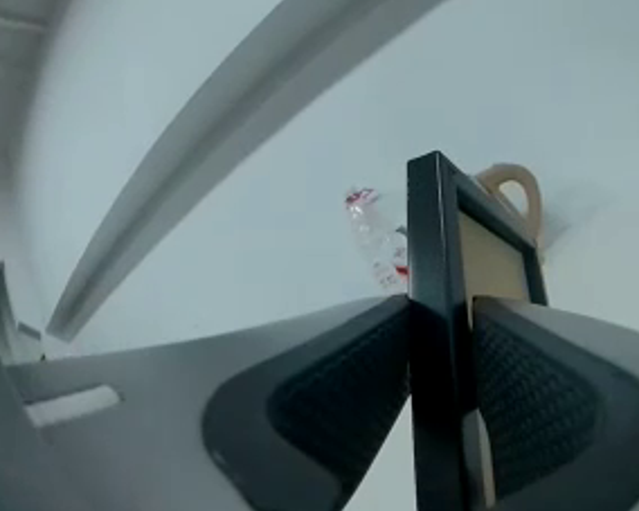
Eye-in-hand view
Q: Estimate how far the point at <199, 115> lies from the point at <154, 318> in the physical scene.
(A) 522 mm
(B) 2283 mm
(C) 1092 mm
(D) 4774 mm
A: (C)
Q: Tell me the distance from the viewpoint to the point at <199, 115>.
(A) 2090 mm
(B) 975 mm
A: (B)
Q: Looking at this photo, is the point at <610, 32> or the point at <473, 32> farther from where the picture was taken?
(A) the point at <610, 32>
(B) the point at <473, 32>
A: (B)
Q: Tell me the distance between the camera and the point at <527, 23>.
(A) 231 mm
(B) 449 mm
A: (B)
Q: The point at <347, 86> and the point at <453, 250>: which of them is farther from the lens?
(A) the point at <453, 250>
(B) the point at <347, 86>
A: (B)
Q: what is distance of the point at <154, 318> to the camera
(A) 8033 mm
(B) 1716 mm
(C) 17382 mm
(D) 3712 mm
A: (B)
